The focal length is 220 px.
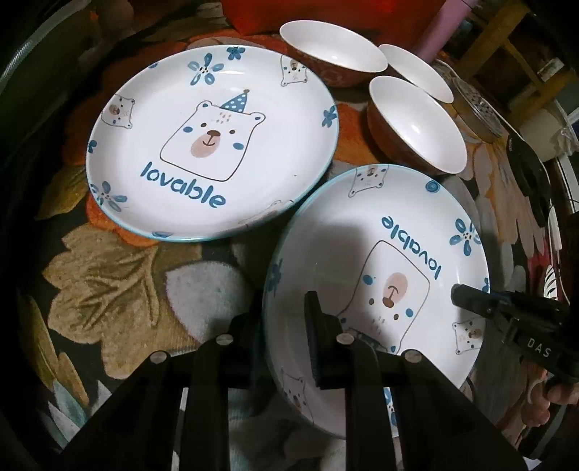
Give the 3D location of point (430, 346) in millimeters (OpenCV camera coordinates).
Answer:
(114, 84, 139)

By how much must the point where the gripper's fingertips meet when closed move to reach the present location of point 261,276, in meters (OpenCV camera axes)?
(-0.017, -0.013, 0.011)

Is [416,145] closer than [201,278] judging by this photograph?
No

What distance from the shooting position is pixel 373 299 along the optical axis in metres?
0.143

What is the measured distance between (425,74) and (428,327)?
1.007 ft

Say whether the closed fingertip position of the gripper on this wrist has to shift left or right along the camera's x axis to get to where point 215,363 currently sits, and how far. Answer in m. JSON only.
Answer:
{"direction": "left", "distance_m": 0.025}

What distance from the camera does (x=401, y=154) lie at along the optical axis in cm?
14.4

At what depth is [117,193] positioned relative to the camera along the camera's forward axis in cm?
11.4

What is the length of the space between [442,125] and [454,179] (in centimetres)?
7.0

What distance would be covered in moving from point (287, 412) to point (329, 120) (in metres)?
0.204

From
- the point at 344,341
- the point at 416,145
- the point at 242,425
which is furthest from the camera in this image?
the point at 416,145

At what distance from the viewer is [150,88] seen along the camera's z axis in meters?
0.133

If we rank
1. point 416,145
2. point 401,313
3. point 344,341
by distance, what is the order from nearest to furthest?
point 344,341 → point 401,313 → point 416,145

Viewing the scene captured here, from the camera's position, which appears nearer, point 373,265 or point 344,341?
point 344,341

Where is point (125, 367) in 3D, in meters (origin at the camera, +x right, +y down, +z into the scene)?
(-0.116, 0.089, 0.108)

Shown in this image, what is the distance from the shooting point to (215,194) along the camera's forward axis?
0.455ft

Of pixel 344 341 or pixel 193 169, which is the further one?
pixel 193 169

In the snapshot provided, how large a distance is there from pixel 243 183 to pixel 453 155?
0.188 m

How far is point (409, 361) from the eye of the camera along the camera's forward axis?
2.54 inches

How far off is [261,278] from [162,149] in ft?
0.397

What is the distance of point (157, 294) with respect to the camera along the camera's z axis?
0.413 feet

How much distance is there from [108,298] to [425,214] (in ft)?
0.809

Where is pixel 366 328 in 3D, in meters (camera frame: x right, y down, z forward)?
(0.053, 0.059, 0.138)

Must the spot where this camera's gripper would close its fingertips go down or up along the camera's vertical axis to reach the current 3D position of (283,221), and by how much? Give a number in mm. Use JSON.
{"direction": "up", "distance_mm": 48}

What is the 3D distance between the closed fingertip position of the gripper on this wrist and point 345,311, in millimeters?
39

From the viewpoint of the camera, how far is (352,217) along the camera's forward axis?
0.479 ft

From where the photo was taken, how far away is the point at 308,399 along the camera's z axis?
4.03 inches
